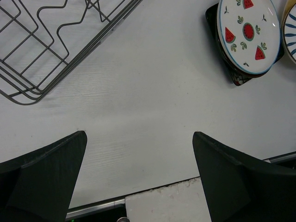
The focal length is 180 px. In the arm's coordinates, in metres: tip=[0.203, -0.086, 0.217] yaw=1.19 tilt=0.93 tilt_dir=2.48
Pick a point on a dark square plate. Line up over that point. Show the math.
Dark square plate: at (231, 70)
Where the gripper would land: (105, 121)
Gap right in the image ≈ 0.276 m
Gap up in the image ≈ 0.114 m
Image right, in the arm's axes = (cos(yaw), sin(yaw)) = (cos(1.19), sin(1.19)) = (0.372, 0.928)
Image up, in the arm's axes = (-sin(yaw), cos(yaw)) = (-0.928, 0.372)
Move = gap right × image right + gap up × image up = 0.276 × (0.372, 0.928) + 0.114 × (-0.928, 0.372) = (-0.003, 0.299) m
New position = tip + move = (0.203, -0.086) + (-0.003, 0.299) = (0.200, 0.213) m
Length of the move = √((-0.003)² + 0.299²) = 0.299 m
Already lined up (within 0.02 m)? 0.299 ≥ 0.02, so no
